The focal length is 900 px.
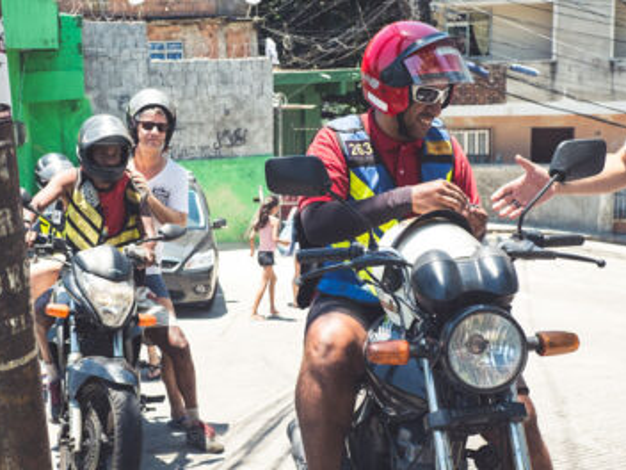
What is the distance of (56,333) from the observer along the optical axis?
15.7ft

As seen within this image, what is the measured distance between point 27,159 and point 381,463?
12.3 m

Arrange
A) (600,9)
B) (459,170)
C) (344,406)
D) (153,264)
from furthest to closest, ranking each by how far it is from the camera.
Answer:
(600,9) > (153,264) > (459,170) > (344,406)

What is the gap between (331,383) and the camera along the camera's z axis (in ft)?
9.71

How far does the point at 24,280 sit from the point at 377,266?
124 centimetres

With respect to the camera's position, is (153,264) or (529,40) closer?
(153,264)

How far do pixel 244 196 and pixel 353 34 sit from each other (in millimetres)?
9961

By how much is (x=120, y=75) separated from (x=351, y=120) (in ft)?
44.0

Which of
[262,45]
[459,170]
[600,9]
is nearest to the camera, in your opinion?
[459,170]

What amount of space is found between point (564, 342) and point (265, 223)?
831 cm

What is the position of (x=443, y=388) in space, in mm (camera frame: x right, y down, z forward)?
(357, 422, 2505)

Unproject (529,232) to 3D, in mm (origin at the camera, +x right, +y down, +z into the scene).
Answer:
(686, -9, 2921)

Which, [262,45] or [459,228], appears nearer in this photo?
[459,228]

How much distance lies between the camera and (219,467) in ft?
16.7

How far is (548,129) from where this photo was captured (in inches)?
941

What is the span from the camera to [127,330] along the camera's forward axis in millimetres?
4586

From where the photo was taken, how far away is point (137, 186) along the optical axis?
205 inches

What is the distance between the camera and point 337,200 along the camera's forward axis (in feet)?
9.38

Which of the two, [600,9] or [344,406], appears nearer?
[344,406]

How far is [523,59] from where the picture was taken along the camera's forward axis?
23.4m

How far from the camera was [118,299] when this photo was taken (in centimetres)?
436

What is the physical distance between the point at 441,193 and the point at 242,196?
594 inches

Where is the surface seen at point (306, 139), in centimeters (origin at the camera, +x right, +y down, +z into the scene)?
(-18, -266, 2531)
